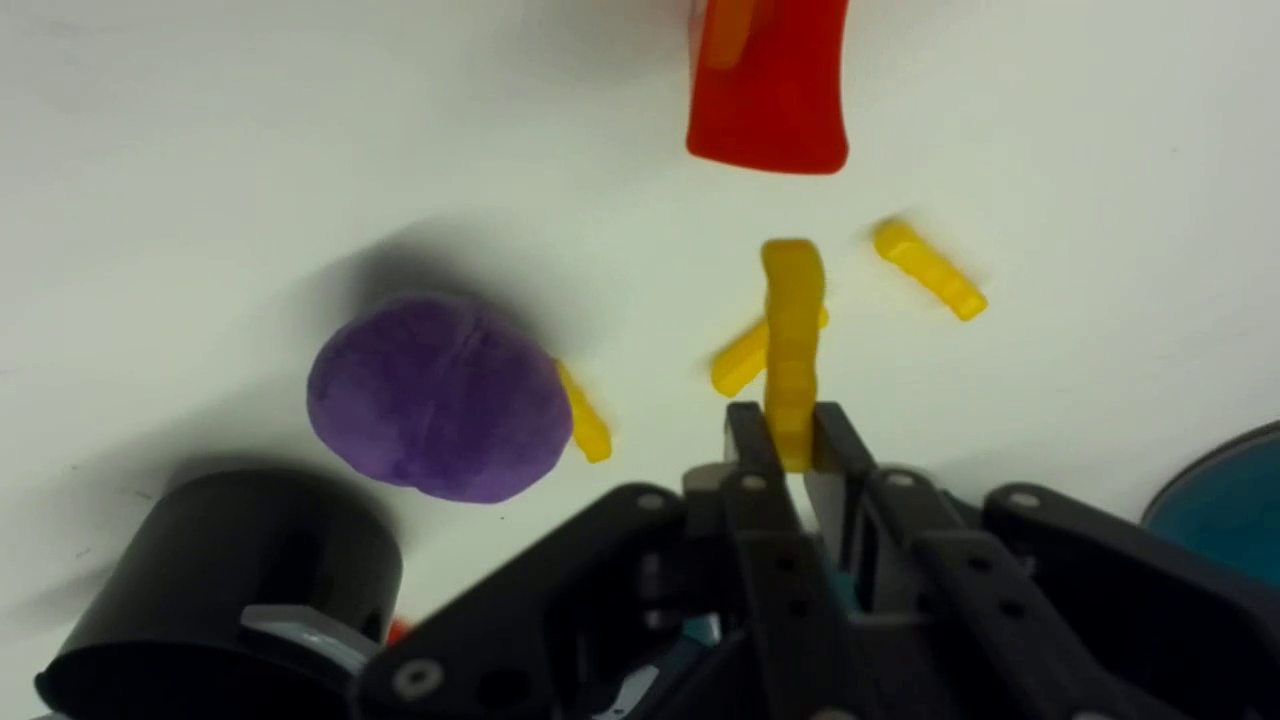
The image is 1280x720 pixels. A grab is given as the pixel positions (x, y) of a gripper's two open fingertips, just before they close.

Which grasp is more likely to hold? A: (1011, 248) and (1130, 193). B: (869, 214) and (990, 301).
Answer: B

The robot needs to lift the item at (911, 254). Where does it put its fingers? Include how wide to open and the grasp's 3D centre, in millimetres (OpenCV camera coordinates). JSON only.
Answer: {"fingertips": [[894, 294], [967, 232]], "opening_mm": 33, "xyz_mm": [106, -37, 273]}

